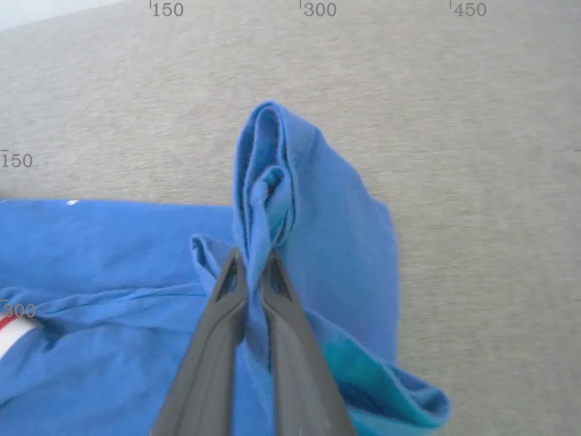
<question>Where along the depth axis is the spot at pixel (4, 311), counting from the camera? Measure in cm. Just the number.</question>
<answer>14.4</answer>
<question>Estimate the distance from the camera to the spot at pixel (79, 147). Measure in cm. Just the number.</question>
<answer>19.3</answer>
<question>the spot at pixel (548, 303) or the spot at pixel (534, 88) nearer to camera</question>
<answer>spot at pixel (548, 303)</answer>
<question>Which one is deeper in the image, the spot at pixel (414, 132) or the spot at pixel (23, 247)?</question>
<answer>spot at pixel (414, 132)</answer>
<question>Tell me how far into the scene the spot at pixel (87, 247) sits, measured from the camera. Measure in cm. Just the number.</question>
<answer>15.5</answer>
